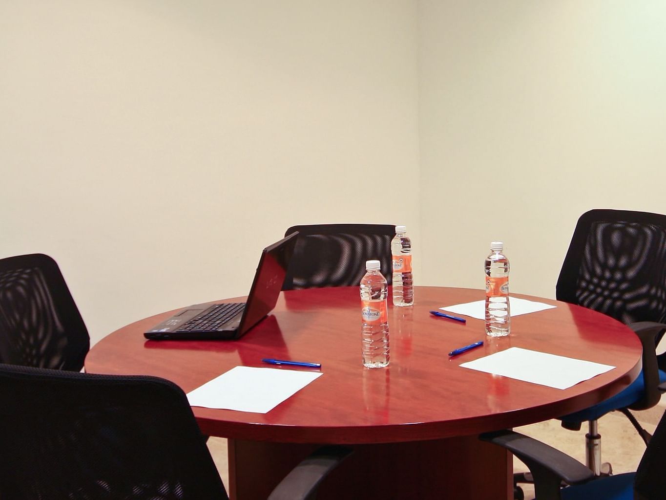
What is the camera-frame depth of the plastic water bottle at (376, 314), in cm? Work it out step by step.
Edge pixels: (373, 260), (376, 368)
Actual size across the line of sight ≈ 24.6 cm
Size in the image = √((376 - 373)² + (368 - 260)²) = 108 px
Focal length ≈ 560 px
Distance = focal length × actual size / size in the image = 560 × 24.6 / 108 = 127.6 cm
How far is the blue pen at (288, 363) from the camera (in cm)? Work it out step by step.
Edge pixels: (261, 360), (321, 366)
Actual size across the line of sight ≈ 13.8 cm
Size in the image = √((321 - 261)² + (366 - 360)²) = 60 px
Distance = focal length × actual size / size in the image = 560 × 13.8 / 60 = 128.8 cm
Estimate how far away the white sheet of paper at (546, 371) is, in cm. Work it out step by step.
Edge pixels: (459, 366), (614, 368)
Actual size across the line of sight ≈ 33.4 cm
Size in the image = √((614 - 459)² + (368 - 366)²) = 155 px
Distance = focal length × actual size / size in the image = 560 × 33.4 / 155 = 120.7 cm
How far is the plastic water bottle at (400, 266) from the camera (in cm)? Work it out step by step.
Edge pixels: (400, 225), (403, 306)
Actual size across the line of sight ≈ 27.6 cm
Size in the image = √((403 - 400)² + (306 - 225)²) = 81 px
Distance = focal length × actual size / size in the image = 560 × 27.6 / 81 = 190.8 cm
